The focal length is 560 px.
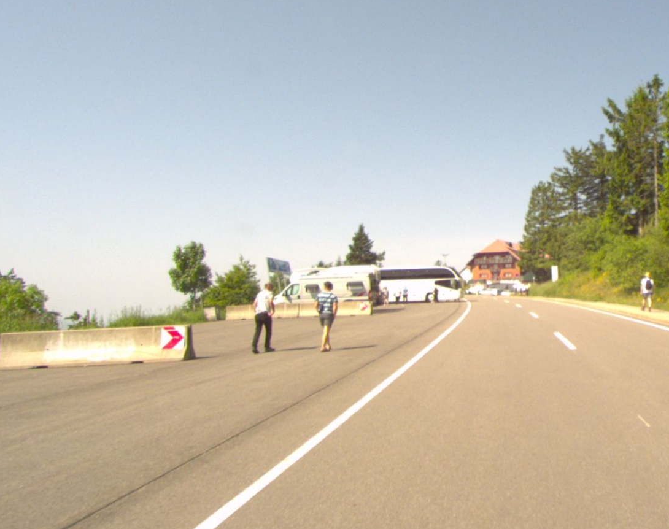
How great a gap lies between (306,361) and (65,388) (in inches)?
168

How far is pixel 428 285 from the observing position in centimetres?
5245

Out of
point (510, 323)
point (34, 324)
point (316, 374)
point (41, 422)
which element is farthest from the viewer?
point (34, 324)

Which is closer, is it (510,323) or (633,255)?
(510,323)

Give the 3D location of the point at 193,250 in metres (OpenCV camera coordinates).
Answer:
(-7.44, -0.80, 37.25)

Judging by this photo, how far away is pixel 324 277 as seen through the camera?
3611cm

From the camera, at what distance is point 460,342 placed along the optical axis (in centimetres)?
1525

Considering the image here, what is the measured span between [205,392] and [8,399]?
11.0 ft

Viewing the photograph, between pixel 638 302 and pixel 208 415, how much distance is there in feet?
89.4

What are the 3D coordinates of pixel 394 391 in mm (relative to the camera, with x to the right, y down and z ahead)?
(990, 1985, 8845)

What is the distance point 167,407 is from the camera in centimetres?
939

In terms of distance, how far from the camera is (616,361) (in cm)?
979

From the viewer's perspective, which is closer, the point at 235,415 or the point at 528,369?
the point at 235,415

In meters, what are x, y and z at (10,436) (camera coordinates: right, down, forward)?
(-3.68, 2.13, 8.47)

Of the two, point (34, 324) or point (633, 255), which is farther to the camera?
point (633, 255)

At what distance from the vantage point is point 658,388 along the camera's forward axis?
7186mm

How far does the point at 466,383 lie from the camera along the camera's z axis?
9024 mm

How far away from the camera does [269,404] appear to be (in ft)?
28.6

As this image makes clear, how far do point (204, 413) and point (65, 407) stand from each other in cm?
270

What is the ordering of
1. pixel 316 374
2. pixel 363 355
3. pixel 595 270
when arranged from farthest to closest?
1. pixel 595 270
2. pixel 363 355
3. pixel 316 374

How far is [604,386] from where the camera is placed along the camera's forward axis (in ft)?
24.9

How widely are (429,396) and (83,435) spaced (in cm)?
422

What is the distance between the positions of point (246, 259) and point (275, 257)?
249cm
